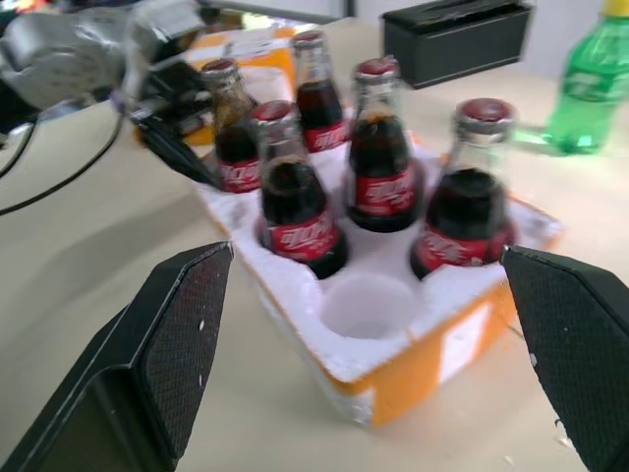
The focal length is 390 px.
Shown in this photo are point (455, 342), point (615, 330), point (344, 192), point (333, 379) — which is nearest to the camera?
point (615, 330)

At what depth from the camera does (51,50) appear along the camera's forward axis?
29.4cm

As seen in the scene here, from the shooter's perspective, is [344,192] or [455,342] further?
[344,192]

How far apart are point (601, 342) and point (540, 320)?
0.062 feet

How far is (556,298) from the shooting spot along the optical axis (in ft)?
0.254

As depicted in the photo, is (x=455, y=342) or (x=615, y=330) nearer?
(x=615, y=330)

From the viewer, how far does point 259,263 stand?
253 millimetres

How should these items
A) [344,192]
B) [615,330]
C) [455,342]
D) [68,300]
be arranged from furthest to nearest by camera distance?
[68,300] > [344,192] > [455,342] > [615,330]

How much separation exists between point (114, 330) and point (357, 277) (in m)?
0.219

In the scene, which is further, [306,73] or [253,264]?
[306,73]

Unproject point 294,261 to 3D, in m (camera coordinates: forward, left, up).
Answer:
(0.264, 0.011, -0.019)

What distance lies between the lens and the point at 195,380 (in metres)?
0.074

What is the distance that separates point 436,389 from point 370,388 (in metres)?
0.101

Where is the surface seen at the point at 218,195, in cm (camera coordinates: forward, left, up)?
(31.1, 7.4, 3.0)

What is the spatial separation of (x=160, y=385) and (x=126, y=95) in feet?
1.036

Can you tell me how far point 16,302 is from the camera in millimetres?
385

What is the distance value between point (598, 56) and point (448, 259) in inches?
12.48

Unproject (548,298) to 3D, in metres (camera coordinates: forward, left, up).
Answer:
(0.080, -0.049, -0.014)

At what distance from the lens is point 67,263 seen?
16.35 inches

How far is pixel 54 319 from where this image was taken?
0.362 metres

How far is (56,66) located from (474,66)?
580 millimetres

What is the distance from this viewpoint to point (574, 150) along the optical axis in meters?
0.451

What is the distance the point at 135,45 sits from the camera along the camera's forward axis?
0.983ft
